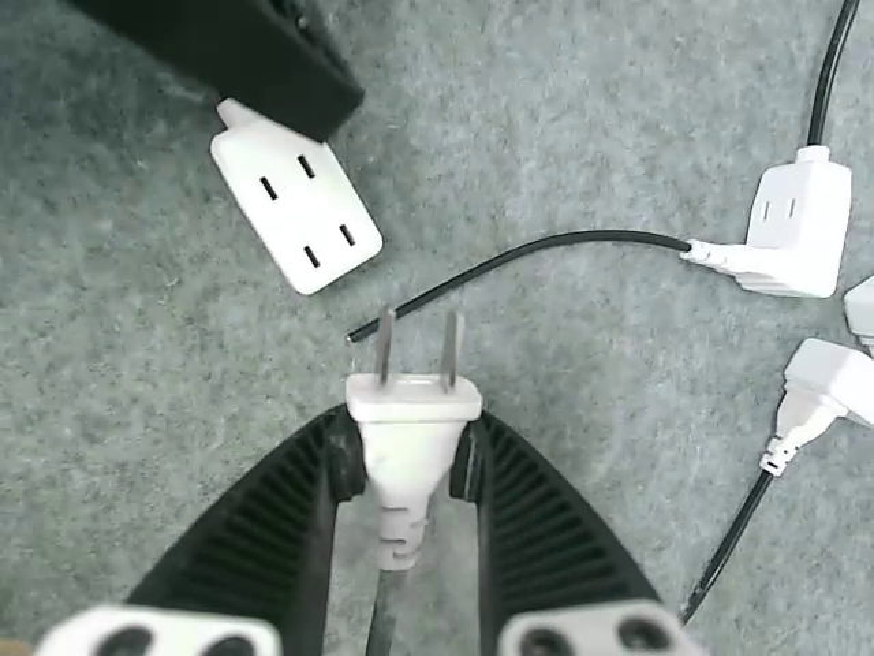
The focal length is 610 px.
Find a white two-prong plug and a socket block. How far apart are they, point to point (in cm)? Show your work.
White two-prong plug: at (411, 412), depth ≈ 11.9 cm
Socket block: at (298, 211), depth ≈ 17.2 cm
Difference in the image plane ≈ 6.0 cm
Depth difference = 17.2 − 11.9 = 5.3 cm
Straight-line distance = √(difference in the image plane² + depth difference²) = √(6.0² + 5.3²) = 8.0 cm
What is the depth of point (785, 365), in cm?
26.6
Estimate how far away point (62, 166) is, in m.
0.17
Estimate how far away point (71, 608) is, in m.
0.19
